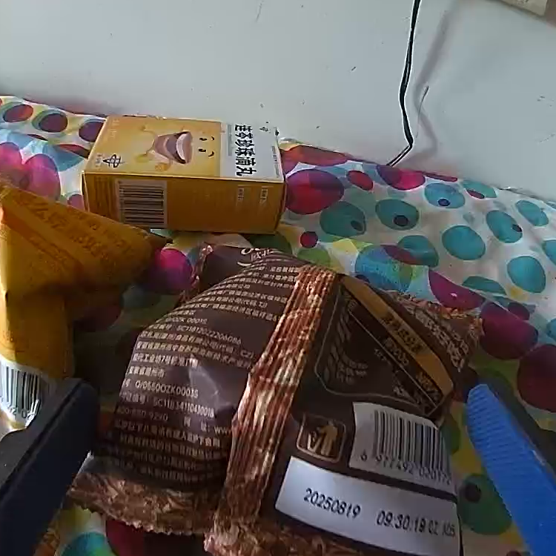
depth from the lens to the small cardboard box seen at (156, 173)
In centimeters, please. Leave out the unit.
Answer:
14.6
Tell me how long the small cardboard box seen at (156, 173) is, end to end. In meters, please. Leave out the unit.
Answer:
0.069
